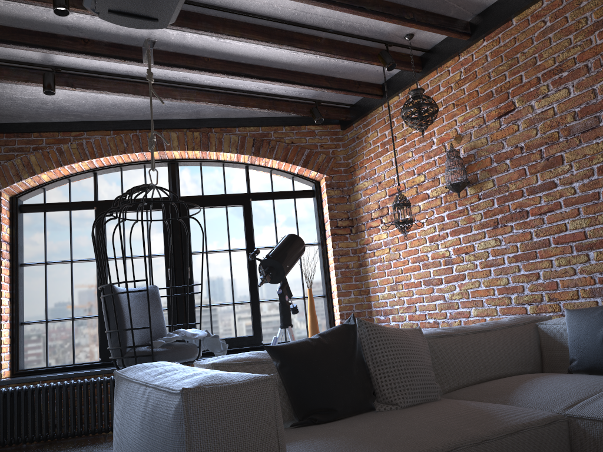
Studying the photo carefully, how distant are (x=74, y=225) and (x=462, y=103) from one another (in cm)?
4072

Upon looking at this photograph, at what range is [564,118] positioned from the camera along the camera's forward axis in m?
3.09

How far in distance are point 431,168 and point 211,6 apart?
2020 millimetres

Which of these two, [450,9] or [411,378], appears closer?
[411,378]

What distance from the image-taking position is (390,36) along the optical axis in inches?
149

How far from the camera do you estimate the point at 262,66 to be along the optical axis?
4.03m

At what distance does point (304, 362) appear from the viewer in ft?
6.61

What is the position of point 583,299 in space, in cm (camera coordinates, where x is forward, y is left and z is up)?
(300, -162, -40)

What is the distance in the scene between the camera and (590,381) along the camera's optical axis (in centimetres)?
216

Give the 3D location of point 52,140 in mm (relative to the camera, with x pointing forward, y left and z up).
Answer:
(4691, 2235, 800)

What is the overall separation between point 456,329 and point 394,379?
786 millimetres

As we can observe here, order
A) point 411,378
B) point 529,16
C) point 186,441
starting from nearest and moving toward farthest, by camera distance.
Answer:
point 186,441
point 411,378
point 529,16

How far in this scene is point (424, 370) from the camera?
7.18 ft

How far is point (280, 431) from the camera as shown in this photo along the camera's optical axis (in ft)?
4.48

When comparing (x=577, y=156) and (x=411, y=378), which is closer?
(x=411, y=378)

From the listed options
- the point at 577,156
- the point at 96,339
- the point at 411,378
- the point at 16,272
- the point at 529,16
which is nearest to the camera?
the point at 411,378

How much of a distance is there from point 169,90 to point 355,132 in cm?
179

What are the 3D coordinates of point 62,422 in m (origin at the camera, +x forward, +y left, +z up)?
(4.13, 1.89, -1.53)

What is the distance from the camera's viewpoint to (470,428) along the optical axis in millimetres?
1726

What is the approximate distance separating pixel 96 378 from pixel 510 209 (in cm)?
354

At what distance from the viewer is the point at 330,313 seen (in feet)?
16.6

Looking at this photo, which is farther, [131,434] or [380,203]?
[380,203]

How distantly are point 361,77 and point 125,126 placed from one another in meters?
2.19
